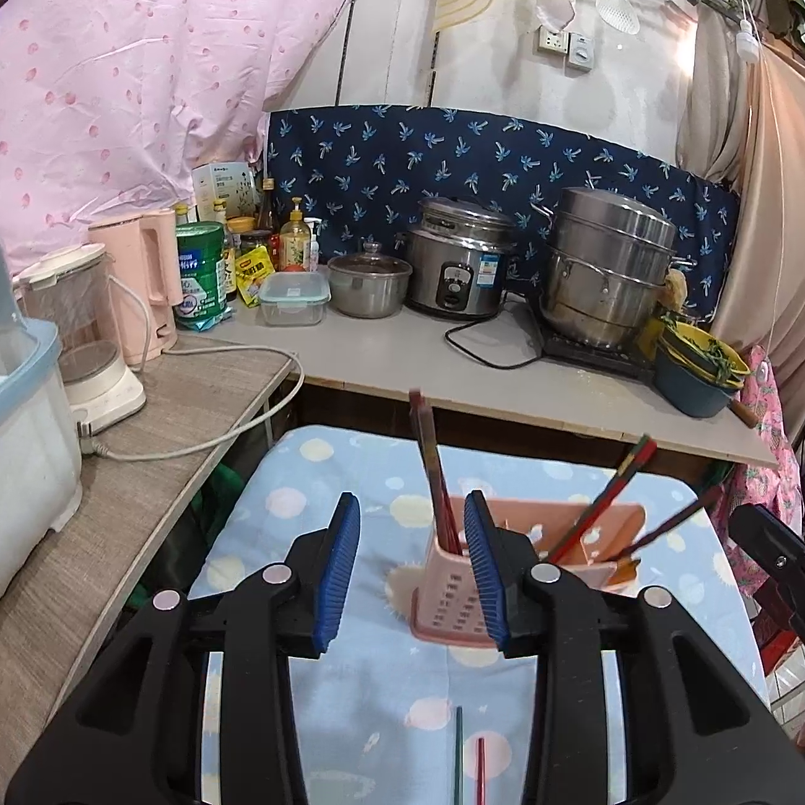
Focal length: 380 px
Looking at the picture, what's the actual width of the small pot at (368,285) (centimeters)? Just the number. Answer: 17.6
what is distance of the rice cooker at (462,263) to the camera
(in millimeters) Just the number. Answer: 779
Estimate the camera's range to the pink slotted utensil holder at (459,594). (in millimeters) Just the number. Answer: 260
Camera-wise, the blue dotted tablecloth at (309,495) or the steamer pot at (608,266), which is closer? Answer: blue dotted tablecloth
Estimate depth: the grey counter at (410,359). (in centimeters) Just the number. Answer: 69.6
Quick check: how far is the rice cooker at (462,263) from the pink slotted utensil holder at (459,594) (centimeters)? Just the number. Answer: 68.6
